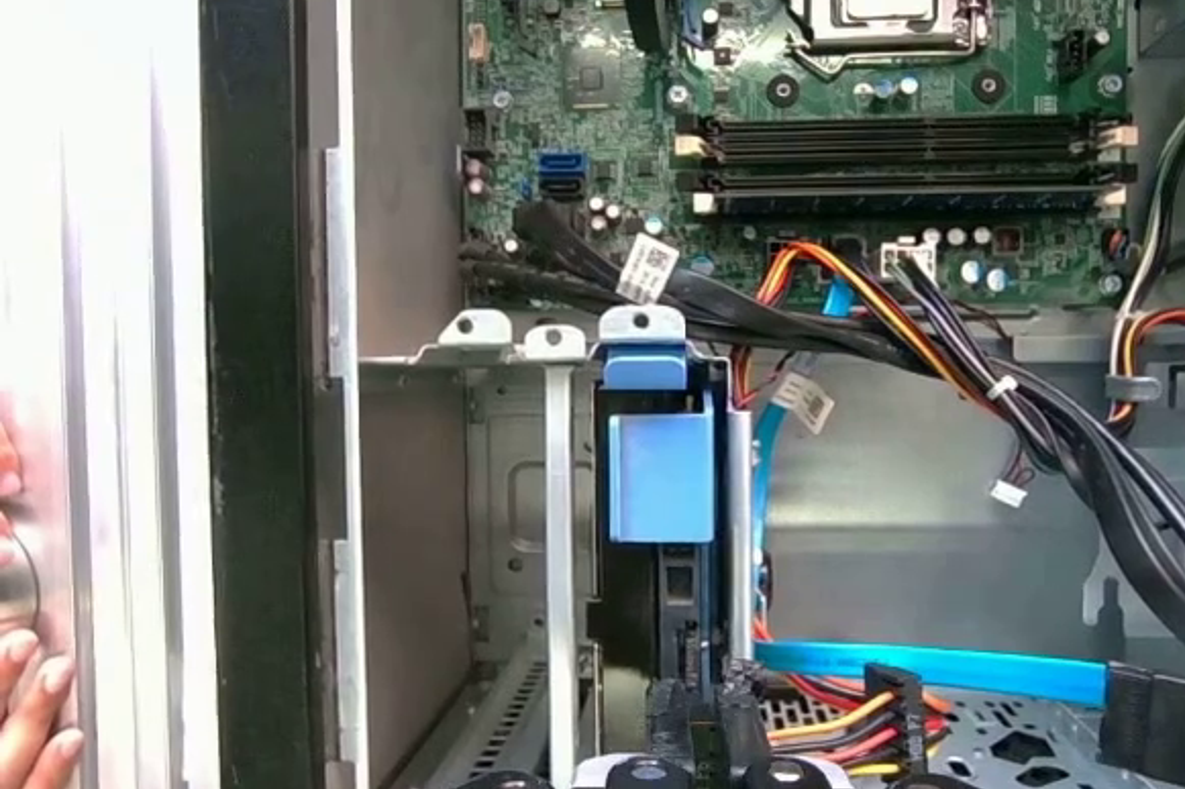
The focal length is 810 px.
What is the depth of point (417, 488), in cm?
26.0
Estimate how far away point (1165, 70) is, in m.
0.30
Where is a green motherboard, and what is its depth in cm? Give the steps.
Position in the image: (555, 72)
Endpoints: (464, 104), (1126, 104)
Size in pixels = 1126 - 464 = 662 px
Actual size ≈ 24.3 cm
Depth = focal length · actual size / size in pixels = 810 · 24.3 / 662 = 29.7 cm
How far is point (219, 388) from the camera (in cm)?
15.1
